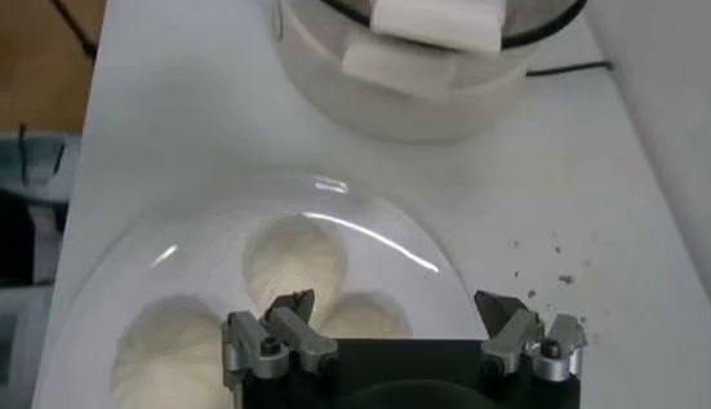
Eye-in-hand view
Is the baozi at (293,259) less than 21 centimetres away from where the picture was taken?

No

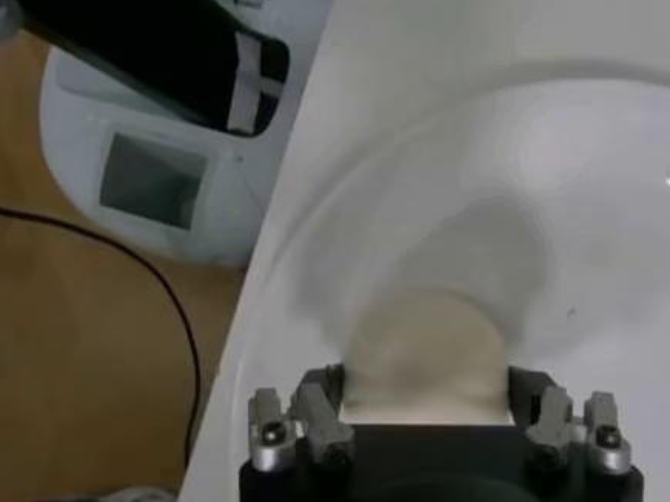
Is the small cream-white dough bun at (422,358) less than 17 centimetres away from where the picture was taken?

No

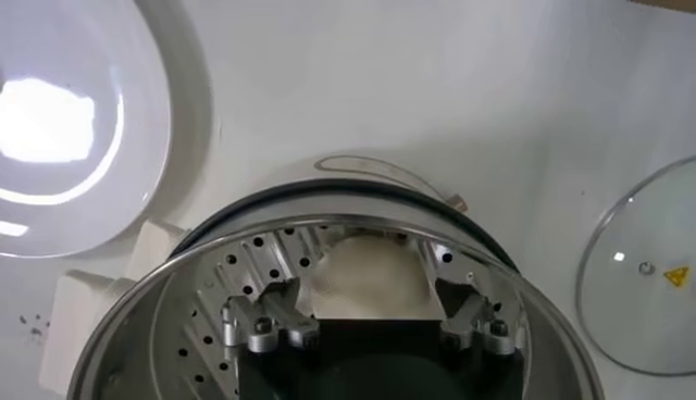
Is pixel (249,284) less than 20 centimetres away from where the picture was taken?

No

